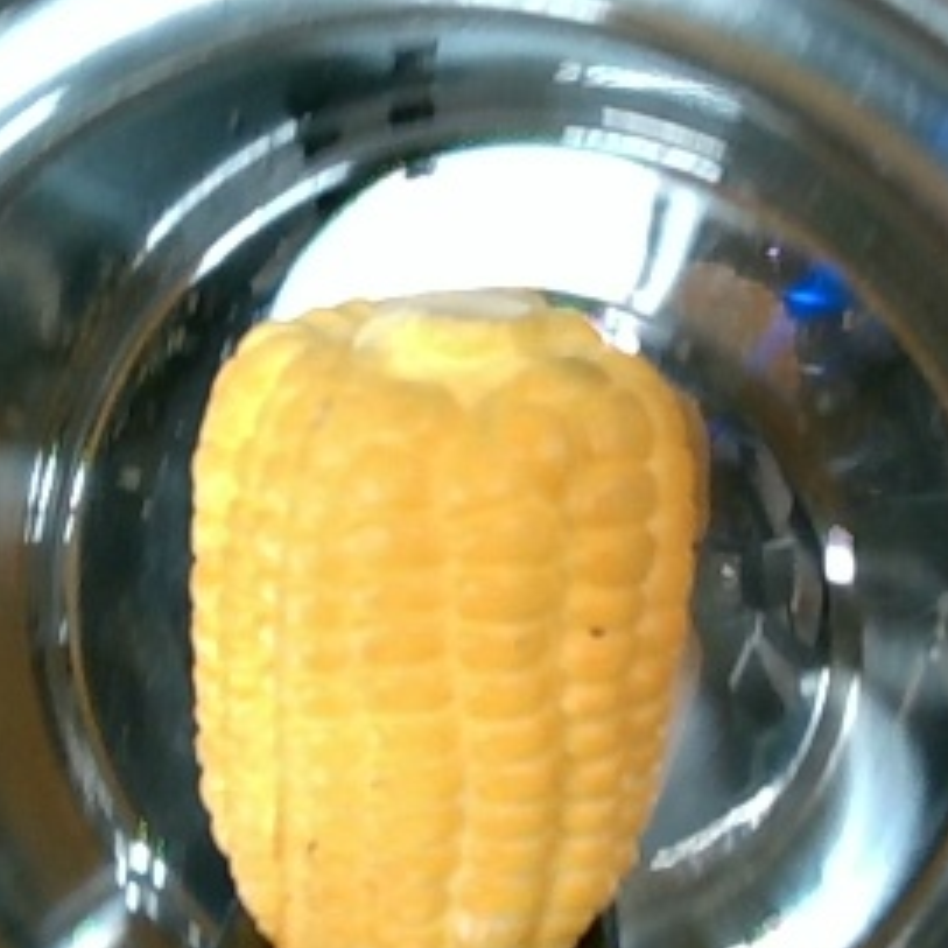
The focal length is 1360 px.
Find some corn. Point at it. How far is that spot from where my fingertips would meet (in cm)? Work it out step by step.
Where the fingertips would meet: pixel (437, 942), depth: about 16.4 cm
Corn: pixel (446, 620), depth: about 11.9 cm
Forward = object depth - fingertip depth = 11.9 - 16.4 = -4.5 cm
Right of the fingertips: about 0.4 cm
Down from the fingertips: about -4.5 cm
Total distance = sqrt(forward^2 + right^2 + down^2) = sqrt((-4.5)^2 + 0.4^2 + (-4.5)^2) = 6.4 cm
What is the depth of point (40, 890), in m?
0.251
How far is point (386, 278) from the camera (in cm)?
25.9
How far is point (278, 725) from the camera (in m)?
0.124
